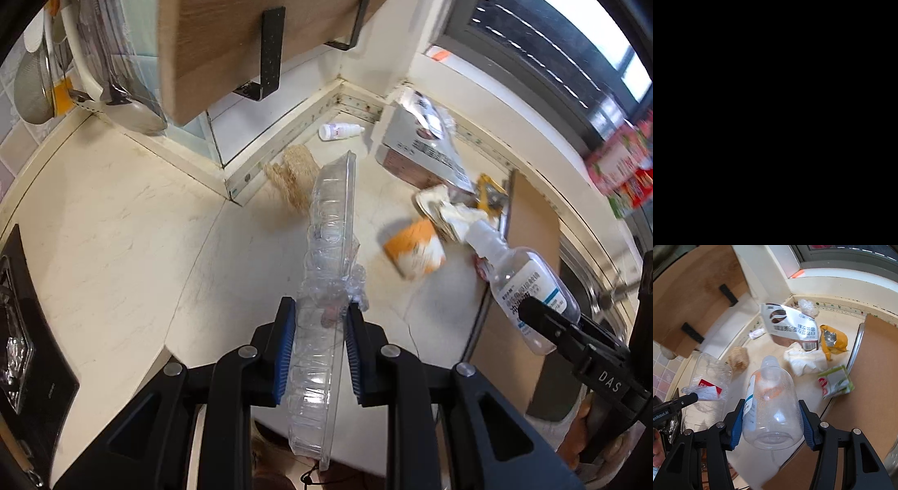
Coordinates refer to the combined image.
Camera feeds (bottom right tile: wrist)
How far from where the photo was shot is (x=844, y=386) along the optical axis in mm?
179

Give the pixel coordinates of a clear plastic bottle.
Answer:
(772, 405)

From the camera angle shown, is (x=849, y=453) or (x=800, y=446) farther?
(x=800, y=446)

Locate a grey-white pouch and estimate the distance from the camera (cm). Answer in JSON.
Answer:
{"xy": [791, 324], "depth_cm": 24.4}

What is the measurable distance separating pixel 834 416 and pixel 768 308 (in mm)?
278

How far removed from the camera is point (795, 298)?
373 millimetres

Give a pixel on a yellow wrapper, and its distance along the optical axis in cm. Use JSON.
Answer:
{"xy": [834, 341], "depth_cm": 20.3}

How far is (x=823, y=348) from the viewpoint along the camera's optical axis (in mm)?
221

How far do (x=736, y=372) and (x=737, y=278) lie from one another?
314mm

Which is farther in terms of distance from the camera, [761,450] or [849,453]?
[761,450]

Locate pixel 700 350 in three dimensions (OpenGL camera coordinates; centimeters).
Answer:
(-26.2, 6.3, -34.4)

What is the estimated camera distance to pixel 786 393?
103mm

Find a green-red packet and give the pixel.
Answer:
(836, 382)

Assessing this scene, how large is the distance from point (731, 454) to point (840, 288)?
20.84 inches

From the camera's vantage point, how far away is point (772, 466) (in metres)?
0.17

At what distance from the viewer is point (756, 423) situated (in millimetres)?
80

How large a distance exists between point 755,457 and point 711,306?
416mm

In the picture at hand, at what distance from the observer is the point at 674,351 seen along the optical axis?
0.796 ft

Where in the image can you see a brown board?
(879, 377)

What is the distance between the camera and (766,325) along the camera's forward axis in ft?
0.89

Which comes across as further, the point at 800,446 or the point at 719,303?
the point at 719,303

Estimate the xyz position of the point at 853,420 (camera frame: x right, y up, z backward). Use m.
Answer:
(0.141, -0.090, -0.156)
